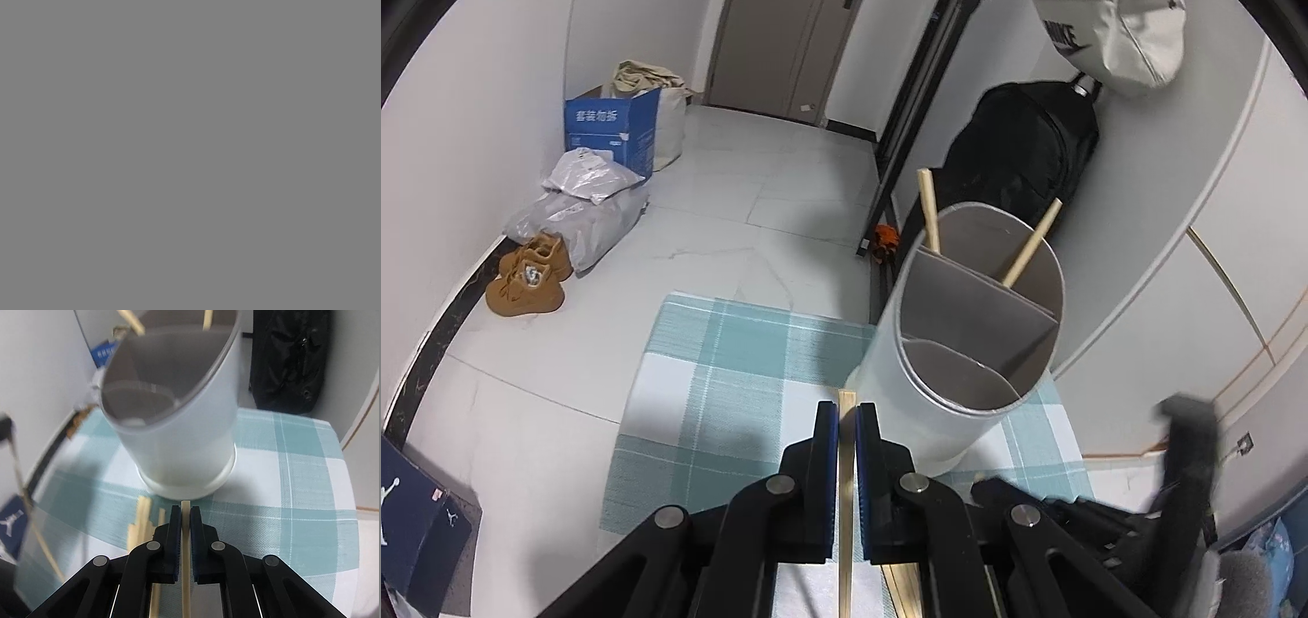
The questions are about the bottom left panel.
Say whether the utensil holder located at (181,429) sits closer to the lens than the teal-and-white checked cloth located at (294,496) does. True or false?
true
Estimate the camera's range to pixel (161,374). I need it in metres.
About 0.15 m from the camera.
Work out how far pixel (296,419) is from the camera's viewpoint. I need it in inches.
Estimated at 9 in.
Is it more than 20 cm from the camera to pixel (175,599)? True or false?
false
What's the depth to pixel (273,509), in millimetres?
The depth is 161 mm.
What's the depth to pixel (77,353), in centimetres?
Pixel (77,353) sits about 85 cm away.
